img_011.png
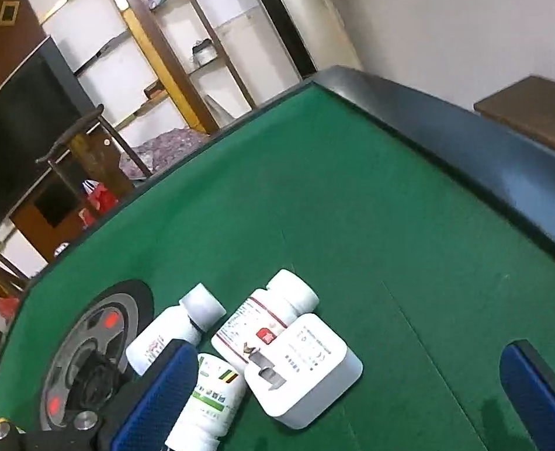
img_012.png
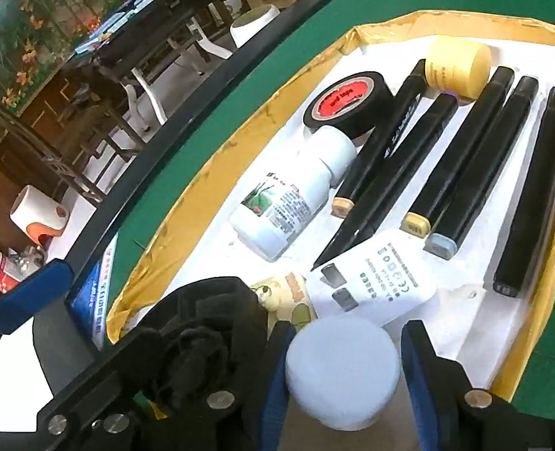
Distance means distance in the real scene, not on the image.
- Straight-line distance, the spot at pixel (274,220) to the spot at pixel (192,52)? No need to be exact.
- about 262cm
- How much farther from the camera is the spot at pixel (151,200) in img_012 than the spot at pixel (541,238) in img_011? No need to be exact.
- 16cm
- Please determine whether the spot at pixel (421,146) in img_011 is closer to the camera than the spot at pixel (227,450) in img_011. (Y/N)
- N
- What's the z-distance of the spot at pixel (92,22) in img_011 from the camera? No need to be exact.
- about 175cm
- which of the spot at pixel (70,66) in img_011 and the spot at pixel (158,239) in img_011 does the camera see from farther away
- the spot at pixel (70,66) in img_011
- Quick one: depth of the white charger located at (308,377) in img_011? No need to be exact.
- about 15cm
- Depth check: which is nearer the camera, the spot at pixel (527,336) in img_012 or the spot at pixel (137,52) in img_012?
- the spot at pixel (527,336) in img_012
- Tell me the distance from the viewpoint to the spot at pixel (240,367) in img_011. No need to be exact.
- about 17cm
